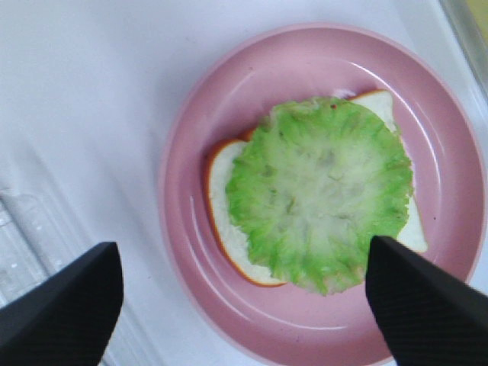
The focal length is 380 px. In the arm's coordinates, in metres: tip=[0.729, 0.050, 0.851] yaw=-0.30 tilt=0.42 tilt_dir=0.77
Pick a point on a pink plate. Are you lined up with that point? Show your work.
Pink plate: pixel (285, 324)
Going straight down, the gripper lands at: (199, 218)
Error right in the image ≈ 0.058 m
Error up in the image ≈ -0.068 m
Image right, in the arm's axes = (cos(yaw), sin(yaw)) = (cos(-0.30), sin(-0.30)) = (0.955, -0.296)
Image up, in the arm's axes = (-sin(yaw), cos(yaw)) = (0.296, 0.955)
Move = error right · image right + error up · image up = 0.058 · (0.955, -0.296) + (-0.068) · (0.296, 0.955) = (0.035, -0.082) m
New position = tip + move = (0.729, 0.050) + (0.035, -0.082) = (0.764, -0.032) m
Length of the move = √(0.035² + (-0.082)²) = 0.089 m
Lined up (within 0.02 m)? 0.089 ≥ 0.02, so no
